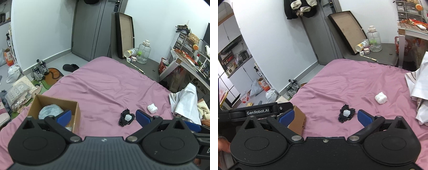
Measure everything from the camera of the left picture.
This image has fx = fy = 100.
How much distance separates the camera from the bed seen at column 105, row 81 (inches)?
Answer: 19.9 inches from the camera.
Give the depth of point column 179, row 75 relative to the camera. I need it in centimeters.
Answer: About 72.8 centimeters.
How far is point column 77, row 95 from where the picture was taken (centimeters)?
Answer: Looks like 41.1 centimeters.
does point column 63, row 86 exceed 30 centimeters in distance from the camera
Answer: Yes
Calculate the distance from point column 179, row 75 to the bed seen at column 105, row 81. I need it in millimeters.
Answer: 762 millimeters or so.
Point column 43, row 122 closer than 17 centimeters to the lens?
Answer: Yes
